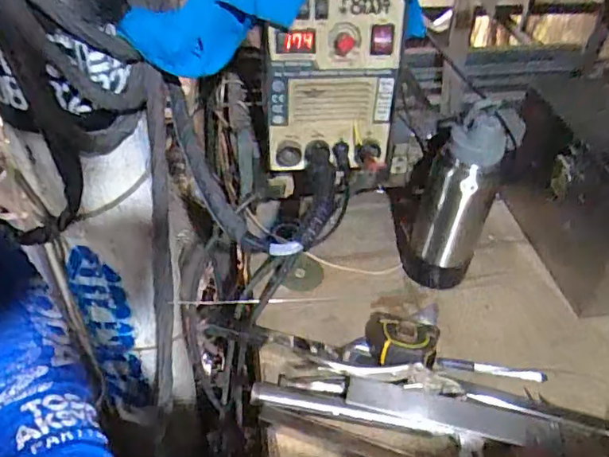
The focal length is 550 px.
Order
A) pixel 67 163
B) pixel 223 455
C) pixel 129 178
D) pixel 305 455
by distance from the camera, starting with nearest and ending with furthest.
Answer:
pixel 305 455, pixel 67 163, pixel 129 178, pixel 223 455

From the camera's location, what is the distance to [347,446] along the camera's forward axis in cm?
63.5

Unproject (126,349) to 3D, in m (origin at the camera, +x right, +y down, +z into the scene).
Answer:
(-0.332, 0.226, 1.024)

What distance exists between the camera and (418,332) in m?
0.704

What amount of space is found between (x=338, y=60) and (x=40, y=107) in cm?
36.6

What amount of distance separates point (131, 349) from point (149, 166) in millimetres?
386

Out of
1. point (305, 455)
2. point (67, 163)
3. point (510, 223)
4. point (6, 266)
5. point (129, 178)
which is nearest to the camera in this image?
point (6, 266)

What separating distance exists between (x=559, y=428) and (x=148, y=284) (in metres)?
0.664

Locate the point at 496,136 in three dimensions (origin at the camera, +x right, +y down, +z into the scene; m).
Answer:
(0.235, -0.112, 0.673)

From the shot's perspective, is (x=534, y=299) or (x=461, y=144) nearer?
(x=461, y=144)

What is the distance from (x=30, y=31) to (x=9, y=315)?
403 millimetres

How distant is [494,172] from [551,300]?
0.238 metres

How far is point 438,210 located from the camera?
2.500ft

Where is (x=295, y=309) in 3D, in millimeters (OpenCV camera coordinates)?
(-13, 115, 781)

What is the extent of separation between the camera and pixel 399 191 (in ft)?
3.250

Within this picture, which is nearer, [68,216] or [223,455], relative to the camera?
[68,216]

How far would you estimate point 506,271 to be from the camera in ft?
2.770

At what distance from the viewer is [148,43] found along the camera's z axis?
657 mm

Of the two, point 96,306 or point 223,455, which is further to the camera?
point 223,455

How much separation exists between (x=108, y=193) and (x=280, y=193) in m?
0.249

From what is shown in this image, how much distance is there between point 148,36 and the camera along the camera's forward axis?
65.6 cm

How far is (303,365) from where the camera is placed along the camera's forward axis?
2.282ft

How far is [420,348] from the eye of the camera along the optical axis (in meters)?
0.686
